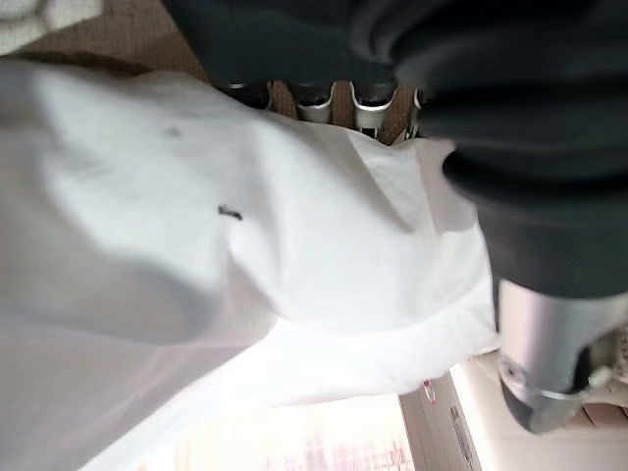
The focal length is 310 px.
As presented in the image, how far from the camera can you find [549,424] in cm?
25.3
